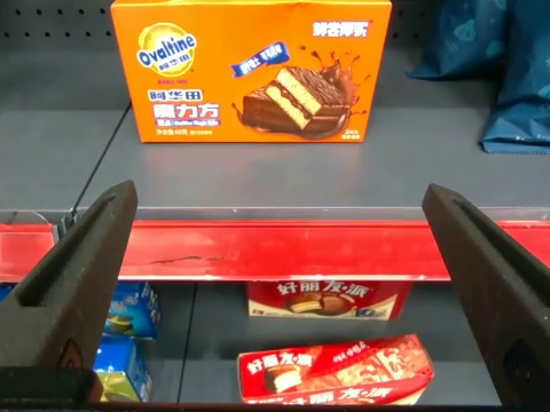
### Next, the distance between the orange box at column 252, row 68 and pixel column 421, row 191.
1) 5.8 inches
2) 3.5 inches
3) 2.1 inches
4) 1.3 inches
1

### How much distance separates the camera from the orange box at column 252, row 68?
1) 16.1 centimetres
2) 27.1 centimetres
2

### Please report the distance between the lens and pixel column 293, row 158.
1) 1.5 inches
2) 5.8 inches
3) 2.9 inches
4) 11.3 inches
4

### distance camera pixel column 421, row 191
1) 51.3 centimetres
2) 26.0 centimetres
2

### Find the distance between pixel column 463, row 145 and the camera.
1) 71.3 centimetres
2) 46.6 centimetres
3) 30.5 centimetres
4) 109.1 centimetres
3

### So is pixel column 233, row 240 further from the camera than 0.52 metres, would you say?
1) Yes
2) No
2

